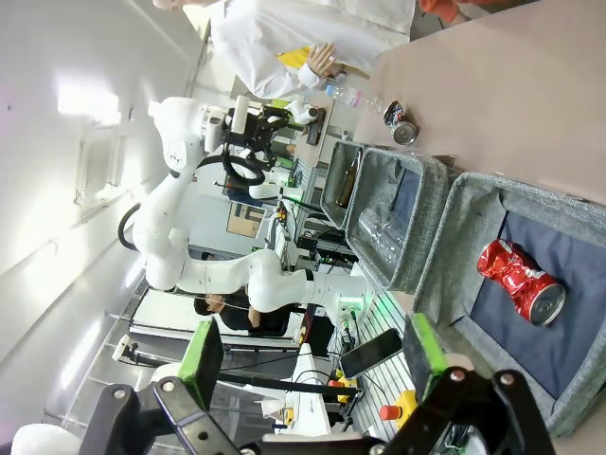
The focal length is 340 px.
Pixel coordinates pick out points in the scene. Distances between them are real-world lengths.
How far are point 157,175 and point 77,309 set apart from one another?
94.28 inches

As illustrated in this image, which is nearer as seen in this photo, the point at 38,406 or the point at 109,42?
the point at 38,406

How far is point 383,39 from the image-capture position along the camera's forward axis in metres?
1.033

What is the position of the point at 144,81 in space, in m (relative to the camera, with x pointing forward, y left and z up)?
(3.504, 1.900, 1.823)

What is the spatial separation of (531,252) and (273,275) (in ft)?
2.757

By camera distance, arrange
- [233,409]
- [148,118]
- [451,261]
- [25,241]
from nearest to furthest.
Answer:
[451,261] < [25,241] < [233,409] < [148,118]

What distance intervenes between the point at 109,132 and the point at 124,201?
3.170 feet

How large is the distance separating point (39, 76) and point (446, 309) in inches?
106.76

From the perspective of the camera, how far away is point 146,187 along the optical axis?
4277 millimetres

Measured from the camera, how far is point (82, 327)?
2.983 meters

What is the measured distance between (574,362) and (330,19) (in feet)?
3.832

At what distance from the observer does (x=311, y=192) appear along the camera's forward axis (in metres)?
2.313

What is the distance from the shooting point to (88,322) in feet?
10.210

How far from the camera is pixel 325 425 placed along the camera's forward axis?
0.979 m

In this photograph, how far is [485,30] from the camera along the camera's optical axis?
491 millimetres

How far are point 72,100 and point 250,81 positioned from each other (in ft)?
6.558

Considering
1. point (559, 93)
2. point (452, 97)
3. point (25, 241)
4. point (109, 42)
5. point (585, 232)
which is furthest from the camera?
point (109, 42)

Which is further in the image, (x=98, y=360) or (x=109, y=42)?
(x=98, y=360)

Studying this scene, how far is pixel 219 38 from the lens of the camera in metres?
1.087

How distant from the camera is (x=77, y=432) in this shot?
2313 mm

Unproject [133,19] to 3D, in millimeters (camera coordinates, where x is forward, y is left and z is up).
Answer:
(2798, 1796, 2280)

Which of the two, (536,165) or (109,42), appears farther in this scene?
(109,42)

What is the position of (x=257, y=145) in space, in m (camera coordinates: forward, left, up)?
(0.733, 0.102, 0.196)
